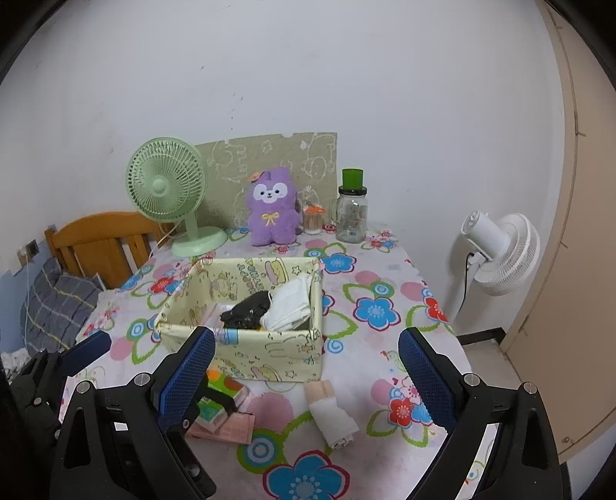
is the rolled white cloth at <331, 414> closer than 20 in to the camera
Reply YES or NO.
YES
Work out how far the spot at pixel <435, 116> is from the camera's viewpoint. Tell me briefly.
Roughly 21.1 in from the viewpoint.
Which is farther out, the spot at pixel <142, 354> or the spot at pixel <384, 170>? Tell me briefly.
I'd go with the spot at pixel <384, 170>.
